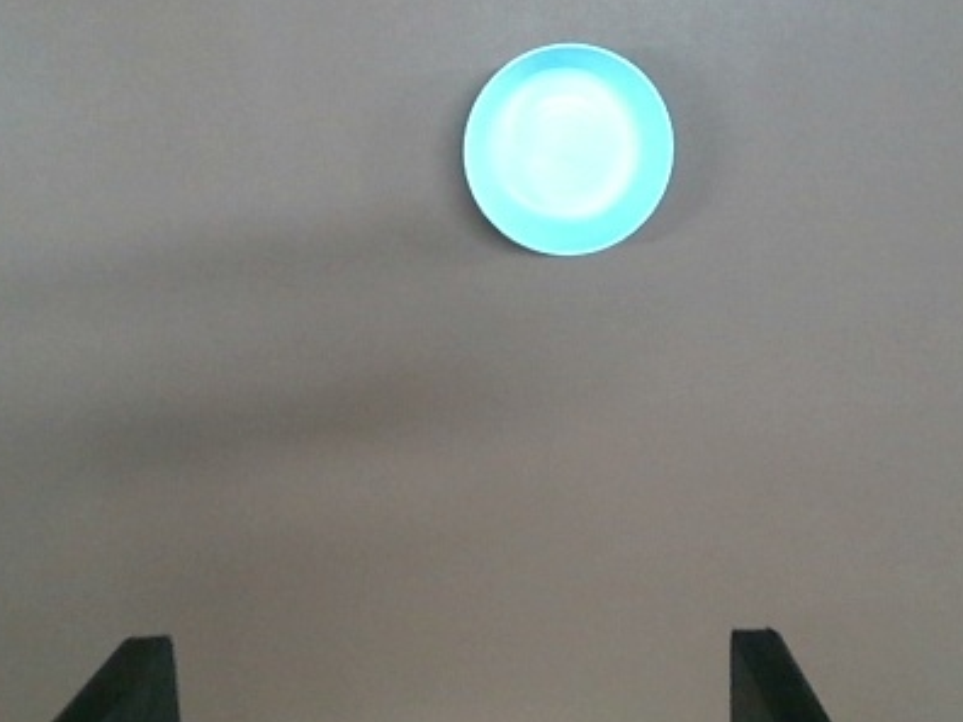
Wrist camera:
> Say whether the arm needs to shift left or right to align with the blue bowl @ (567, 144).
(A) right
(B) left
A
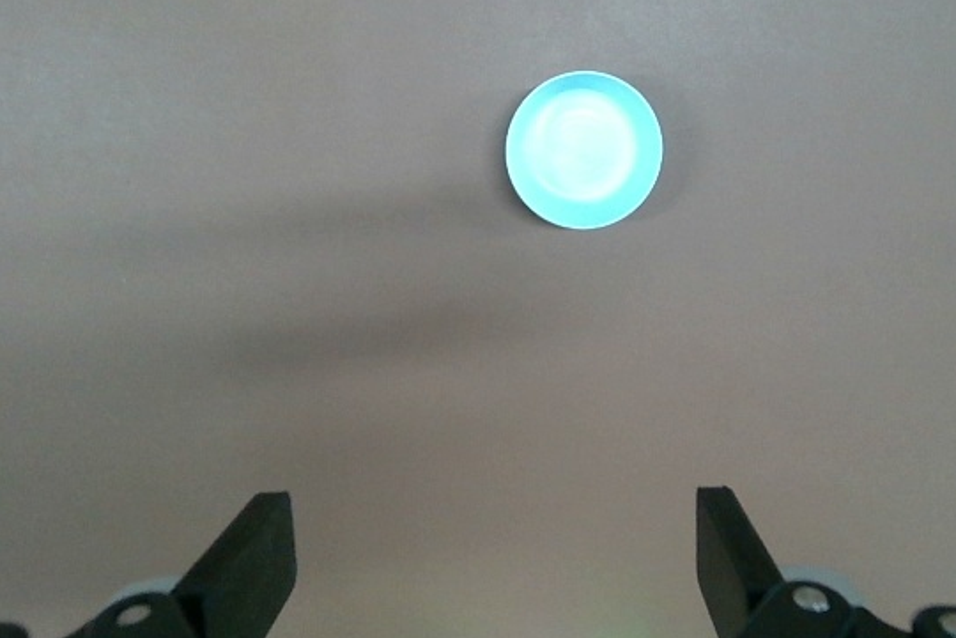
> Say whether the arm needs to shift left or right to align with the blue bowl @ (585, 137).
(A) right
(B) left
A
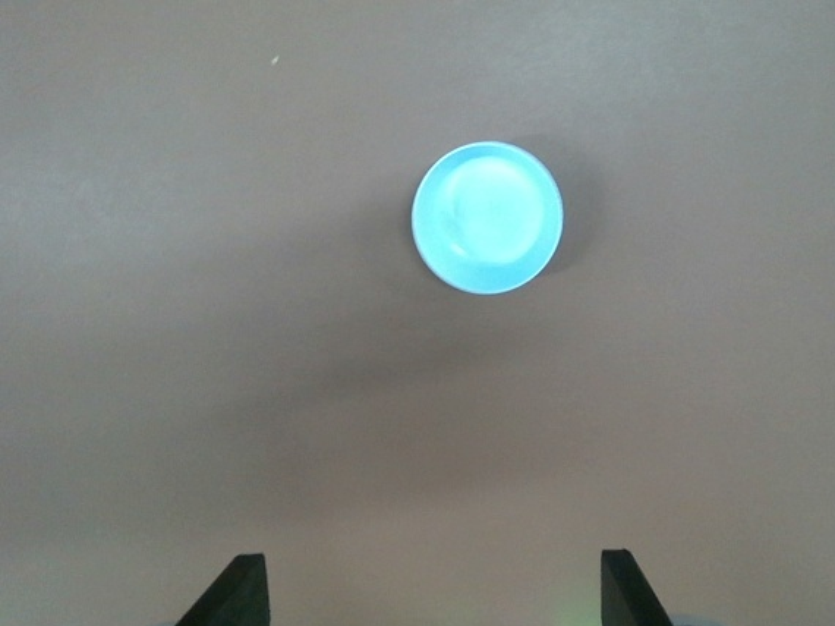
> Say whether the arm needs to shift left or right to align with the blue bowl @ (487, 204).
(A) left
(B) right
B
